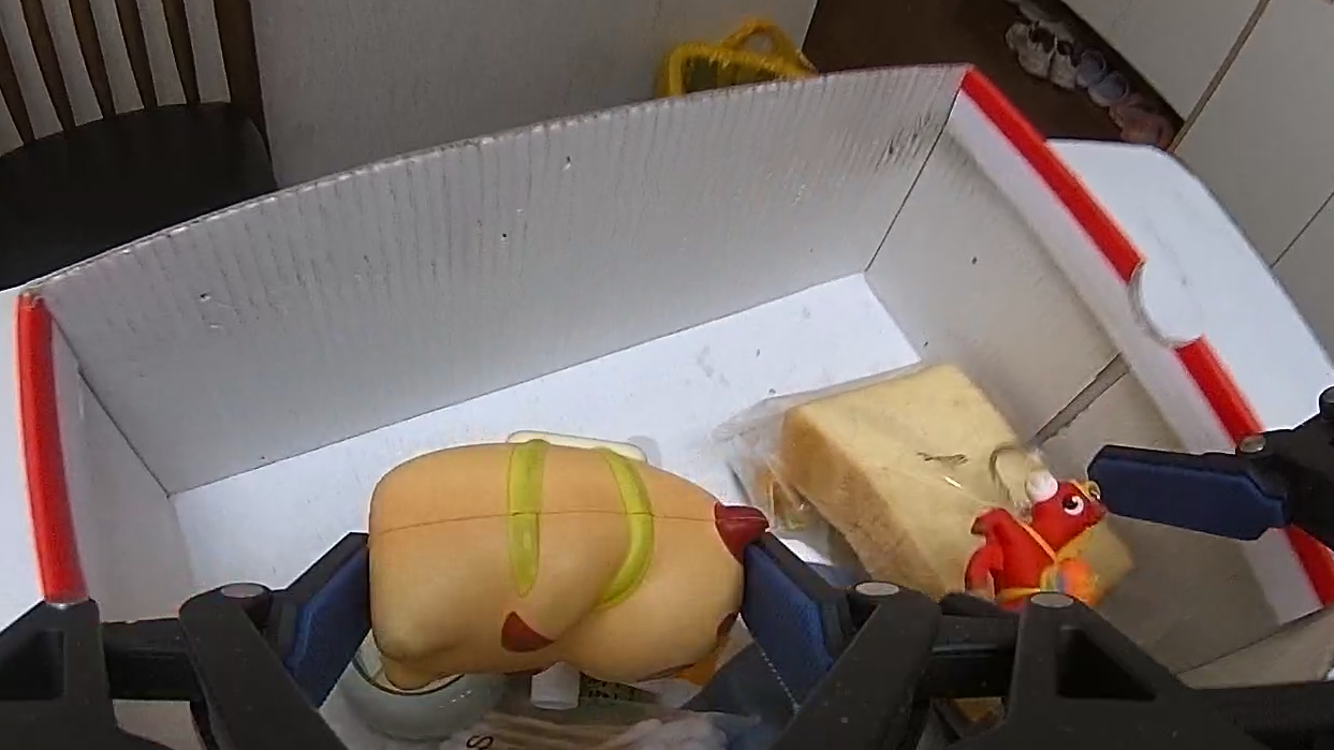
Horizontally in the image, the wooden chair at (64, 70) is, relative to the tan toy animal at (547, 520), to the left.
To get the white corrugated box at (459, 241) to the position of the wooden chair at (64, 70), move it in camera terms 540 millimetres to the left, 299 millimetres up and 549 millimetres forward.
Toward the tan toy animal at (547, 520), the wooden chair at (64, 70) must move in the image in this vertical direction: down.
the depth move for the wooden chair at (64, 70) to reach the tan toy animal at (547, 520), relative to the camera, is closer
